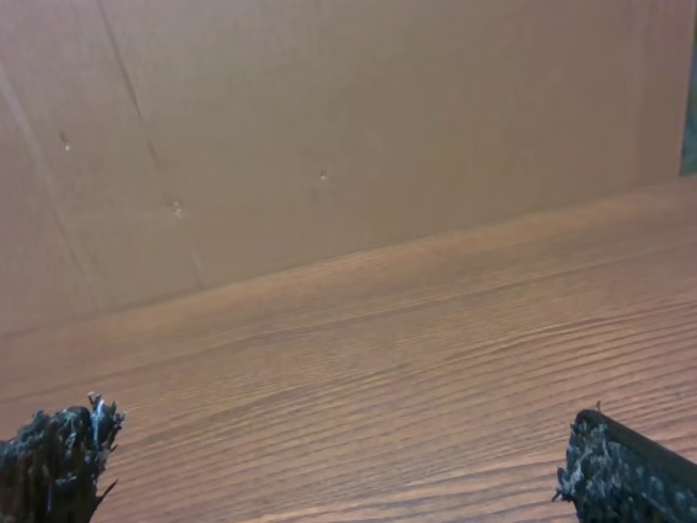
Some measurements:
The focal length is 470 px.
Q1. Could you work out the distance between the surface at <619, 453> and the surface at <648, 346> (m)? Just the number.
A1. 0.338

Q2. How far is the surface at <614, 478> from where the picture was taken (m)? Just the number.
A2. 0.080

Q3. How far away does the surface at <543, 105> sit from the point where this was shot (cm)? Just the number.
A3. 58.8

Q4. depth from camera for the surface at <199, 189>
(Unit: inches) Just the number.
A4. 23.3

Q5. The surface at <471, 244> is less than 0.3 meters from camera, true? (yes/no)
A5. no

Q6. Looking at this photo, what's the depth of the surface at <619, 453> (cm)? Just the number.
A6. 7.9

